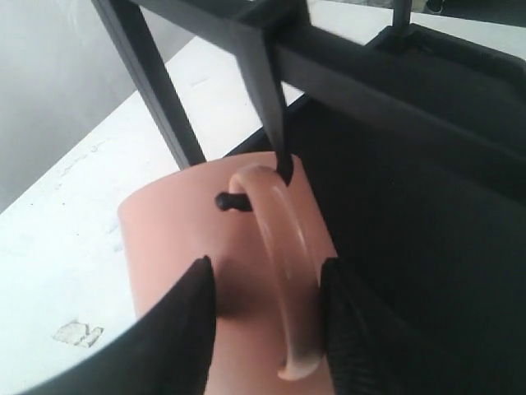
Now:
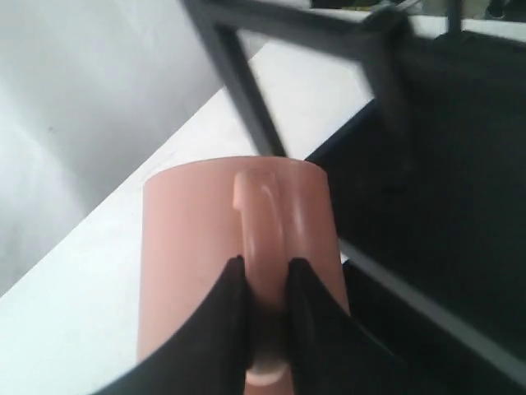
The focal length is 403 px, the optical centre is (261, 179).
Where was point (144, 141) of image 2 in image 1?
[67, 129]
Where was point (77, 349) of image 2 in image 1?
out of view
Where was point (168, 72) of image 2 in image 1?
[95, 53]
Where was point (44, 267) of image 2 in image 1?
out of view
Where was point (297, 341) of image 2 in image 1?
on the gripper
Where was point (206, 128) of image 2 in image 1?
[138, 117]
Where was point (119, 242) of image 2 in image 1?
[34, 246]
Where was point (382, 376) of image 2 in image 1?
on the gripper
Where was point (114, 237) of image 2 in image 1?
[28, 240]
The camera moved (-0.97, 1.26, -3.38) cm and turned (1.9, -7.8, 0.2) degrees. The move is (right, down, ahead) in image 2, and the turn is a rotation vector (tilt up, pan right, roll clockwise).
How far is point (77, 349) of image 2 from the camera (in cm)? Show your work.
In image 1: out of view, so can't triangulate
Depth by eye ≈ 45.5 cm
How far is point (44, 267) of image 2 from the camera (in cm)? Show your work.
In image 1: out of view, so can't triangulate
Depth by eye ≈ 56.4 cm
